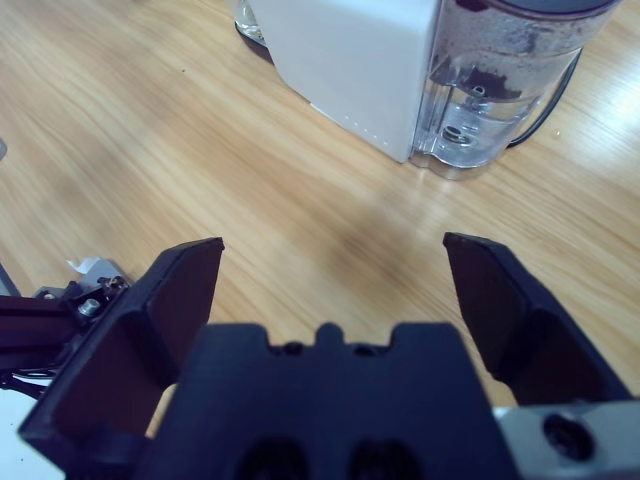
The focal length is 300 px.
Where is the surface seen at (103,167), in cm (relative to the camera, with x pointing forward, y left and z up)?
(35.3, 26.9, 10.4)

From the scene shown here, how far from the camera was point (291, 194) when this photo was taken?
30.7cm

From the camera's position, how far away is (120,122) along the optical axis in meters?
0.363

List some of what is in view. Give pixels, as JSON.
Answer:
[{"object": "clear water tank", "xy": [500, 79]}]

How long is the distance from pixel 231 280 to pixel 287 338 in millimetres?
82

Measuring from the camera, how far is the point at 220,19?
37.1 centimetres

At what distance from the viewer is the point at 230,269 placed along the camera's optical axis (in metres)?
0.301

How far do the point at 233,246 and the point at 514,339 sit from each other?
0.272 meters

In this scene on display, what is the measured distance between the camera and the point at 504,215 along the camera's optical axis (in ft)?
0.885

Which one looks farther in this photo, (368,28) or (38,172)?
(38,172)

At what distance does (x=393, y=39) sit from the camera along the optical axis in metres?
0.174

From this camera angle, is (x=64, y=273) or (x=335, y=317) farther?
(x=64, y=273)

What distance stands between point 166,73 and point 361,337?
393mm

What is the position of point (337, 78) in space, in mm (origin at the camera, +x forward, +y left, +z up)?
(249, -8, 148)

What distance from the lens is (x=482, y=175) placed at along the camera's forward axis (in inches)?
11.01

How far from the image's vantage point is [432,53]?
0.575 feet

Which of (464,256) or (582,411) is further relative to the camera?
(464,256)

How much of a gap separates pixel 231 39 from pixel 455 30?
318mm
